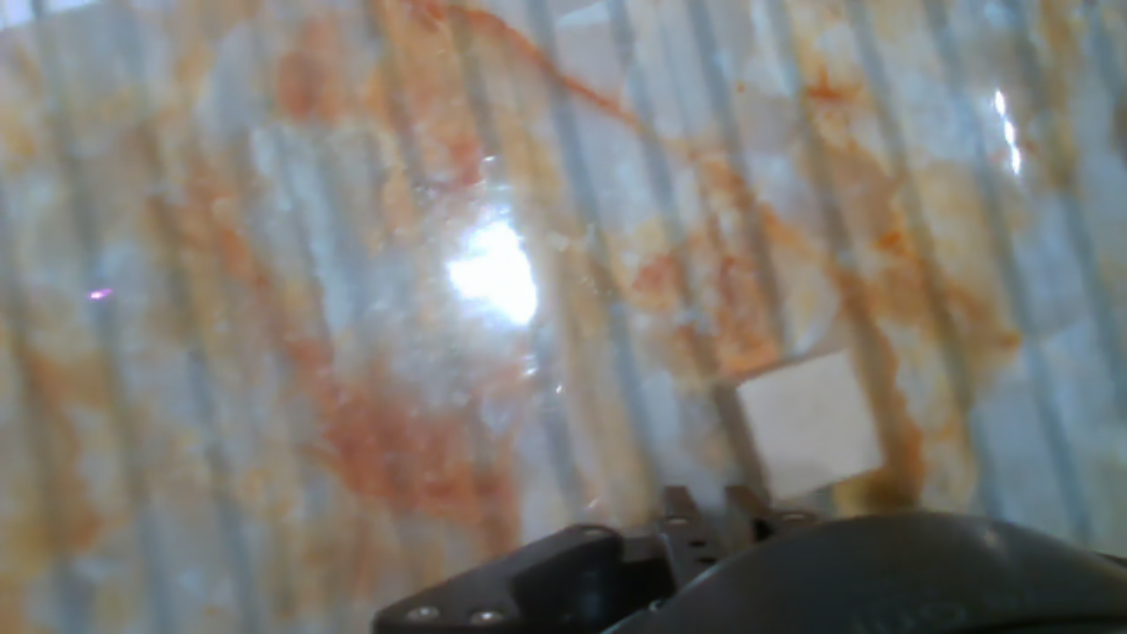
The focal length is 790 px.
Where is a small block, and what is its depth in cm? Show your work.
Pixel: (809, 420)
Edges: (790, 365), (832, 481)
Size in the image = sqrt((832 - 790)^2 + (481 - 365)^2) = 123 px
Actual size: about 5.9 cm
Depth = focal length * actual size / size in the image = 790 * 5.9 / 123 = 37.9 cm
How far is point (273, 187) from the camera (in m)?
0.448
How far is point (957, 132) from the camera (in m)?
0.463
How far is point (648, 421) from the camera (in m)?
0.444
